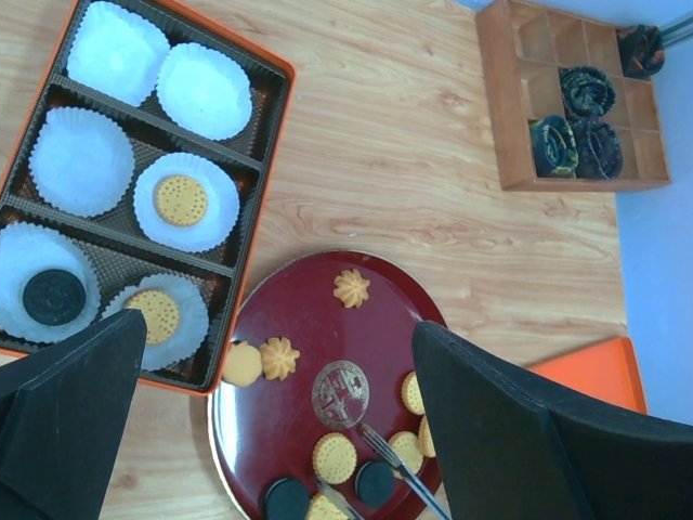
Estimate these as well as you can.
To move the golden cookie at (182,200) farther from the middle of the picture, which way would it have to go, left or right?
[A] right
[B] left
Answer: [B] left
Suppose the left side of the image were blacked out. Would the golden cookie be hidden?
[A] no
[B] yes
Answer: [B] yes
